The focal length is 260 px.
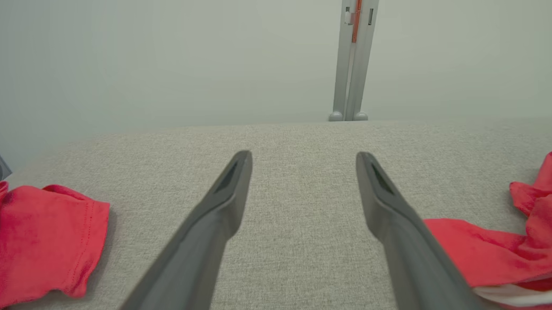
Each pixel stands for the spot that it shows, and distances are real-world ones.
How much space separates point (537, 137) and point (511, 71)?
16.53 inches

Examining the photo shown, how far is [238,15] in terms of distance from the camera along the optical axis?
0.569m

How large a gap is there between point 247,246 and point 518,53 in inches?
32.41

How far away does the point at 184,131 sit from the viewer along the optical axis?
0.390 m

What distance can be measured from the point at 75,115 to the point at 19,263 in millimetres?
632

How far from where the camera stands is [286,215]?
0.240 meters

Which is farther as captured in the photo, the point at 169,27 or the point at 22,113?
the point at 22,113

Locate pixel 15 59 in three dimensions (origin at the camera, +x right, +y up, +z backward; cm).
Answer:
(-61.0, 22.4, -61.3)

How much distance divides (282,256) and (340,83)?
549mm

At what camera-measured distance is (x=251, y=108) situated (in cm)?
69.7

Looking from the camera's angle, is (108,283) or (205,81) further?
(205,81)

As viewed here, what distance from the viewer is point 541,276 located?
148 millimetres

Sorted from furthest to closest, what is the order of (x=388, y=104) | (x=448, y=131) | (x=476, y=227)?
(x=388, y=104)
(x=448, y=131)
(x=476, y=227)

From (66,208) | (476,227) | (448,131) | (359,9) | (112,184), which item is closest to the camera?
(476,227)

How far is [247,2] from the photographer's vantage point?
0.555m

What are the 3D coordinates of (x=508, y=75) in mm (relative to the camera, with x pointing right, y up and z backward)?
(627, 214, -631)

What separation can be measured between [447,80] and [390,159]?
0.504 m

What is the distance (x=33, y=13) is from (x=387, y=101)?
33.49 inches

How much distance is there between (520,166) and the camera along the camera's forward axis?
0.283m

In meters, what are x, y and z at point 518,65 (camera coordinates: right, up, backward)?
(0.641, 0.237, -0.614)

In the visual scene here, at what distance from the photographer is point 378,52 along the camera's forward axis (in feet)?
1.993

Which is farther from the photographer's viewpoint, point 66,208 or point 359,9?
point 359,9

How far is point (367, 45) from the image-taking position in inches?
23.59
